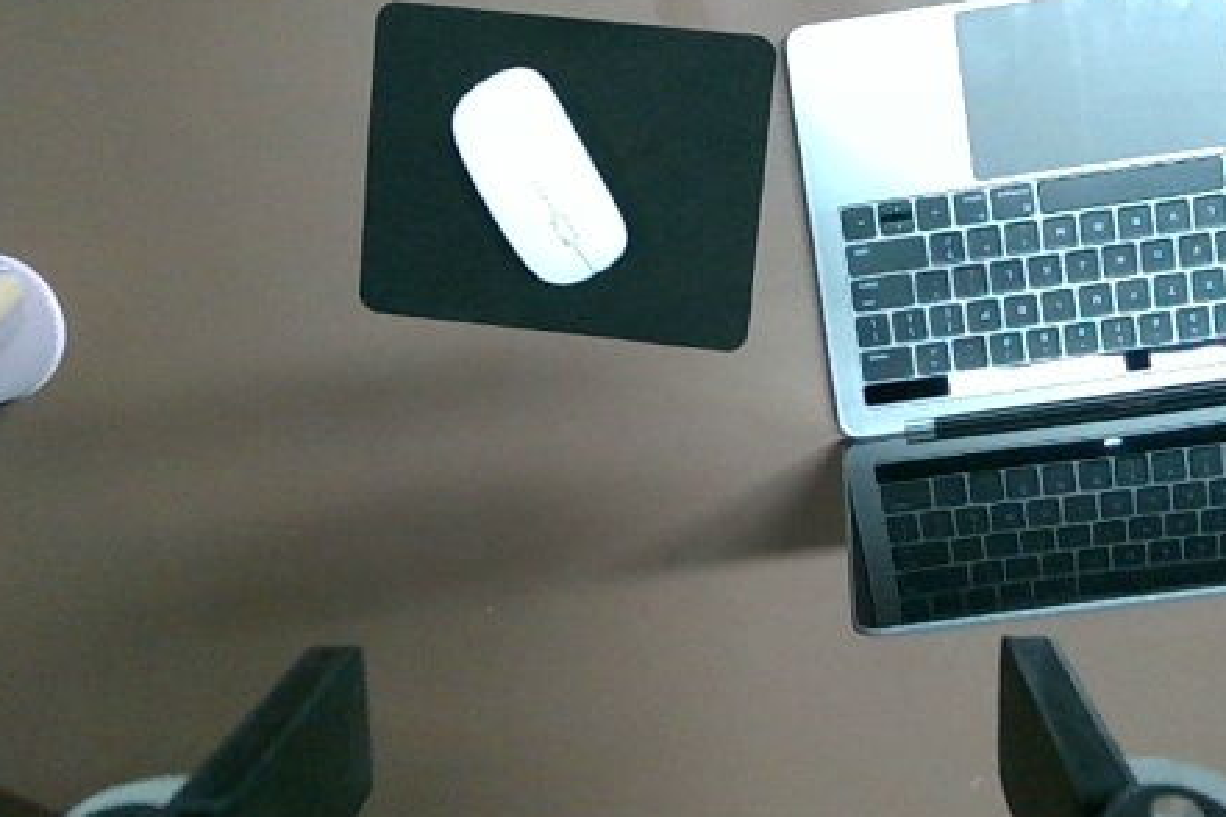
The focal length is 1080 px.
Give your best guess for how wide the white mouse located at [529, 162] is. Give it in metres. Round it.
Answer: 0.06m
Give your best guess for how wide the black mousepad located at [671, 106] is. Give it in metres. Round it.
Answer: 0.20m
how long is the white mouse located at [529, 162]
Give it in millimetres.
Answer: 110mm
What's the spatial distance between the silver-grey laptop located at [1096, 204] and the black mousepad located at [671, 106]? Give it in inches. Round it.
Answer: 9in
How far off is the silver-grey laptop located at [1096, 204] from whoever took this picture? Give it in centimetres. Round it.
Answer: 54cm
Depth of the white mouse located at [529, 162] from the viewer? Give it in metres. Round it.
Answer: 0.53m
